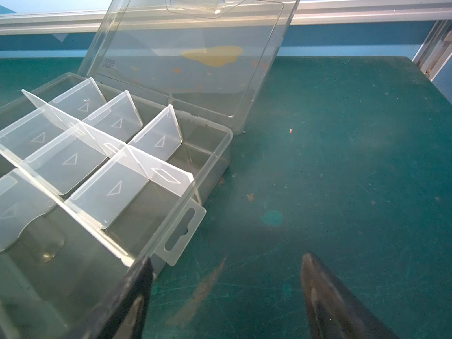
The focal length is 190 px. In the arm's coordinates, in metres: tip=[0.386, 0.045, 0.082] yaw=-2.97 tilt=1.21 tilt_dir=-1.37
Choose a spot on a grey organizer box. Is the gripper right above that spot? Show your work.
Grey organizer box: at (87, 200)
Spot straight below the gripper: (226, 298)
Error right in the picture ≈ -0.111 m
Error up in the picture ≈ 0.056 m
Picture right, in the arm's axes = (cos(yaw), sin(yaw)) = (cos(-2.97), sin(-2.97)) = (-0.985, -0.171)
Picture up, in the arm's axes = (-sin(yaw), cos(yaw)) = (0.171, -0.985)
Move = error right * picture right + error up * picture up = -0.111 * (-0.985, -0.171) + 0.056 * (0.171, -0.985) = (0.119, -0.036) m
New position = tip + move = (0.386, 0.045) + (0.119, -0.036) = (0.505, 0.009) m
Length of the move = sqrt(0.119^2 + (-0.036)^2) = 0.124 m
Lined up (within 0.02 m)? 0.124 >= 0.02, so no
